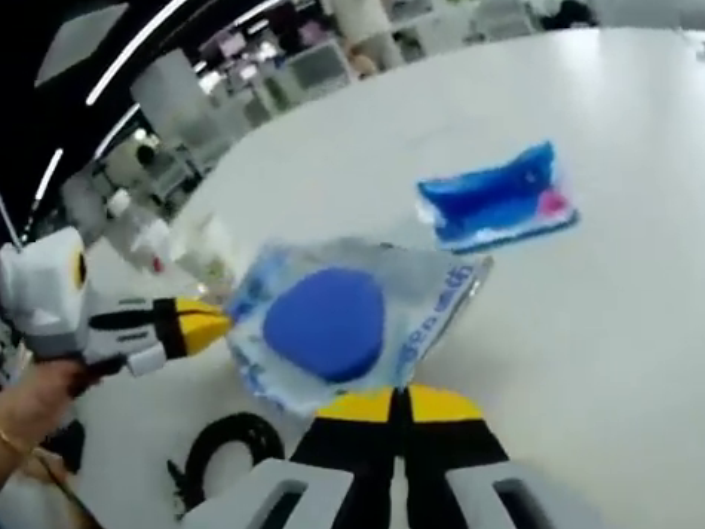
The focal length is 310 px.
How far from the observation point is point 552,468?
4.55 inches

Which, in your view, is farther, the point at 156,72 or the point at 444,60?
the point at 156,72

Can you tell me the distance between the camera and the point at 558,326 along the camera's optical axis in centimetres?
16.8

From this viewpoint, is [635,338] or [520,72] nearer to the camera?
[635,338]

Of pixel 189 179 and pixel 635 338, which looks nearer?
pixel 635 338

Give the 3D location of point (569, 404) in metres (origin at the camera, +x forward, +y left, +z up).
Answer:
(0.134, -0.118, -0.082)

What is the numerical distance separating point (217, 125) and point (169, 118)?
2.891 m

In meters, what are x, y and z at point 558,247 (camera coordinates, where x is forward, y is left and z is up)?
(0.205, -0.157, 0.012)

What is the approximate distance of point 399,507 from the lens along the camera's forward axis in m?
0.140

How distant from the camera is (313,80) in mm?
2017

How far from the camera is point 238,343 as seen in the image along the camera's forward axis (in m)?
0.233

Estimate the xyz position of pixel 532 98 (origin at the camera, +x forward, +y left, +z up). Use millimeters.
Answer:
(378, -270, 256)

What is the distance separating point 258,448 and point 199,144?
302.8 cm

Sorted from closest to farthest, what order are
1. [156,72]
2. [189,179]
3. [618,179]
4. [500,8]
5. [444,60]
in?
[618,179], [444,60], [500,8], [189,179], [156,72]

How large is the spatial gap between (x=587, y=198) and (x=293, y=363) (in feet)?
0.894

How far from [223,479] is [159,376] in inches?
7.33

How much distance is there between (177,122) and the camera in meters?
4.431

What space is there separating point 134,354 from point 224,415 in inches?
4.04

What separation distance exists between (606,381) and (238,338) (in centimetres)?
26.0

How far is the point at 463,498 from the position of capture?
0.048 m

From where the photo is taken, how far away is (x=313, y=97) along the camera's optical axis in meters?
2.099

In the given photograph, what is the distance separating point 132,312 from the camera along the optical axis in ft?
0.680

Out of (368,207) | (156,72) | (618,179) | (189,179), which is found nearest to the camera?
(618,179)
